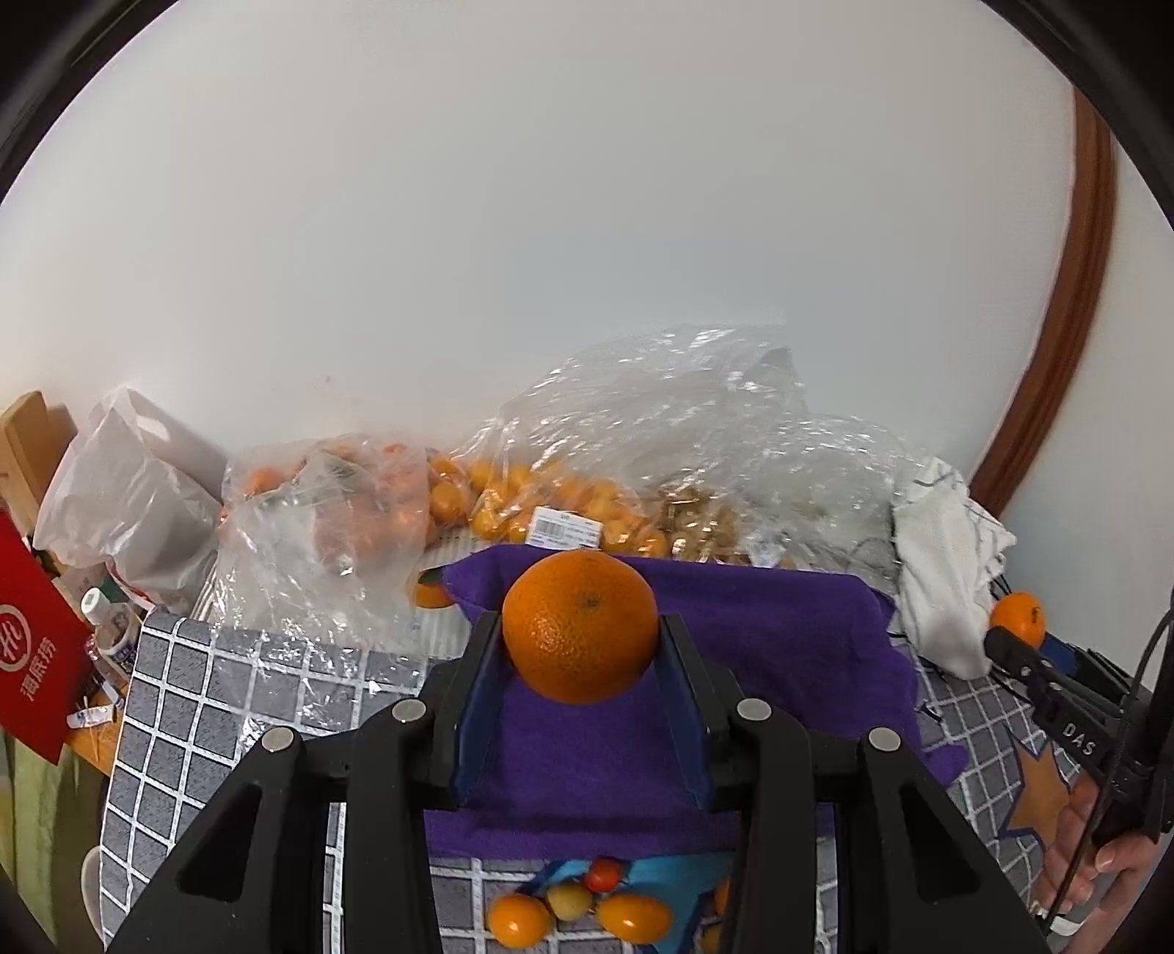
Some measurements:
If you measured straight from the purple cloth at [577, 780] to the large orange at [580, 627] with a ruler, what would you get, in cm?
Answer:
19.6 centimetres
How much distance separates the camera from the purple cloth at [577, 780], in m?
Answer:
0.241 metres
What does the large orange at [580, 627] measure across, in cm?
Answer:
3.8 centimetres
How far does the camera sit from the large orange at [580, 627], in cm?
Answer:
10.2 centimetres
